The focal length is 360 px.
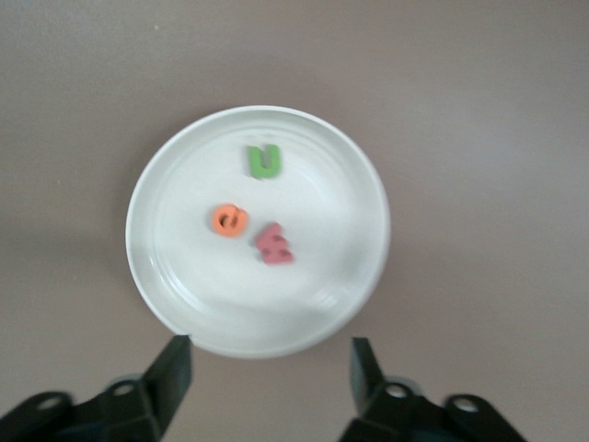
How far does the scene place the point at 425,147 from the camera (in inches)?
11.97

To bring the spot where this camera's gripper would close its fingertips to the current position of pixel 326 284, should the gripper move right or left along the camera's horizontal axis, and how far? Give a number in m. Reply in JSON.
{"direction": "right", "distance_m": 0.036}

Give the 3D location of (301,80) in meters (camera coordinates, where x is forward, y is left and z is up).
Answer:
(0.271, -0.003, 0.108)

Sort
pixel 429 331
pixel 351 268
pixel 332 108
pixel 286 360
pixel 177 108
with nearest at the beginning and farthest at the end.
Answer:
pixel 177 108 < pixel 332 108 < pixel 351 268 < pixel 286 360 < pixel 429 331

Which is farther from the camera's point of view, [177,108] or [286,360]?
[286,360]

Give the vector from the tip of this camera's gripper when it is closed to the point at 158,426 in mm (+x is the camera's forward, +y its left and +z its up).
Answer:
(-48, 35, -7)

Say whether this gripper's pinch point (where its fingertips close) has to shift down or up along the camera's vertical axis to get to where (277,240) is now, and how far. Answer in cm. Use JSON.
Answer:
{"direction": "up", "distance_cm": 4.5}

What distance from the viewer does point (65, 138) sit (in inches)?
9.82

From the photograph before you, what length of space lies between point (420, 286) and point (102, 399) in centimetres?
29.1

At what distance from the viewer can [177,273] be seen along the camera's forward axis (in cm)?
28.2

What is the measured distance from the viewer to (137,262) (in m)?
0.263

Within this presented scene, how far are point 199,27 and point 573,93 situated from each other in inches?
12.89

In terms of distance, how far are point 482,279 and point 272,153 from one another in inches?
9.59

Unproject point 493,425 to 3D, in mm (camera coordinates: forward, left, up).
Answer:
(94, -53, -54)

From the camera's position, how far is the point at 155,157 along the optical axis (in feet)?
0.795

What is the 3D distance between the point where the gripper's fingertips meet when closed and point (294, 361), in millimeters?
183

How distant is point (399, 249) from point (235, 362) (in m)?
0.181

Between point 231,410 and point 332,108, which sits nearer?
point 332,108

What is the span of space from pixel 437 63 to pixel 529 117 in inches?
4.12

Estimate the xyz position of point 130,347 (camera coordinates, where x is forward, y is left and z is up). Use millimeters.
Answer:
(298, 141, -106)

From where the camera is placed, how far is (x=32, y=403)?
4.01 inches

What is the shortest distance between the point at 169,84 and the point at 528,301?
398 mm

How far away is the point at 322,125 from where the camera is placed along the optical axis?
0.848 ft

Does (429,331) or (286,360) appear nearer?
(286,360)

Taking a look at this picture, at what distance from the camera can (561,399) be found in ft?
1.367

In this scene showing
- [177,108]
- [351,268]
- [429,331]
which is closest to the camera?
[177,108]

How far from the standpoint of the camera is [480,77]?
29.8cm
